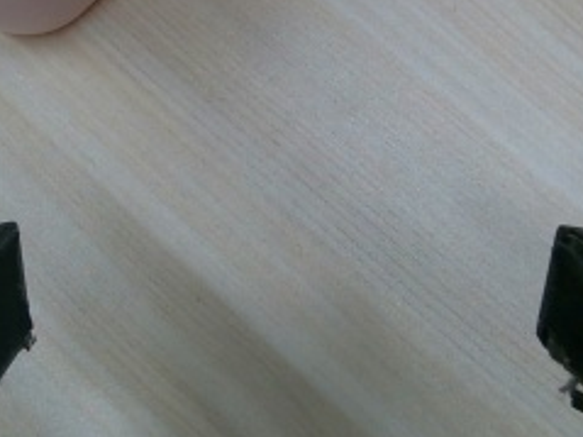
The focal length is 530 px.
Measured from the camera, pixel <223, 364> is thirteen centimetres away.
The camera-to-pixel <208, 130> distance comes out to fourteen centimetres.
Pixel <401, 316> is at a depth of fourteen centimetres.
